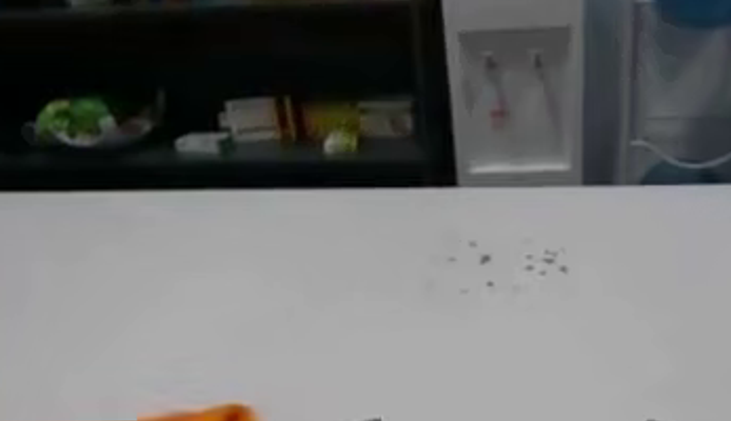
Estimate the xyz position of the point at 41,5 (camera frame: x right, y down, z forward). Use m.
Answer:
(-0.875, -0.556, 2.137)

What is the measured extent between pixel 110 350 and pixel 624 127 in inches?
55.93

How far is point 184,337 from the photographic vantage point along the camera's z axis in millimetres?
562

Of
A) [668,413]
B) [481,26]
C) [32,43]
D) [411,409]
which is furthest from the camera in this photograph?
[32,43]

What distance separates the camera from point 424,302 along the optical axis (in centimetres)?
55.5

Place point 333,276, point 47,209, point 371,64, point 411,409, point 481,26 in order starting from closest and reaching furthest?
point 411,409 < point 333,276 < point 47,209 < point 481,26 < point 371,64

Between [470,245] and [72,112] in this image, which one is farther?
[72,112]

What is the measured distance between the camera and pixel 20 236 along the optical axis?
78.0 cm

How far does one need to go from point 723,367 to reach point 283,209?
0.47m

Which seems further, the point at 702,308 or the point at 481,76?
the point at 481,76

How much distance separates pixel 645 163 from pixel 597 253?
129.2 cm

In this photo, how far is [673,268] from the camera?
0.54m

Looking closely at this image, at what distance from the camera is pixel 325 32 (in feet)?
6.53

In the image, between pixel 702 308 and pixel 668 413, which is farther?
pixel 702 308

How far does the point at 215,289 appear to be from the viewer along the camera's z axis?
24.53 inches

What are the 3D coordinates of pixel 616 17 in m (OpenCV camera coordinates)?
(0.654, -0.503, 1.776)

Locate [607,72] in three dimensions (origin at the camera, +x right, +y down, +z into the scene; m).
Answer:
(0.656, -0.374, 1.836)

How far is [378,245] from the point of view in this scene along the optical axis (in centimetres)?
65.1

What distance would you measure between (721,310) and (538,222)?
0.20 meters

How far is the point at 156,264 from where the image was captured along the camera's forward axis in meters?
0.68

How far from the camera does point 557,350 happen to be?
0.47m

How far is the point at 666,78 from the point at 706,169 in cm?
29.4

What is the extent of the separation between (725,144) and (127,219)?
1594 millimetres
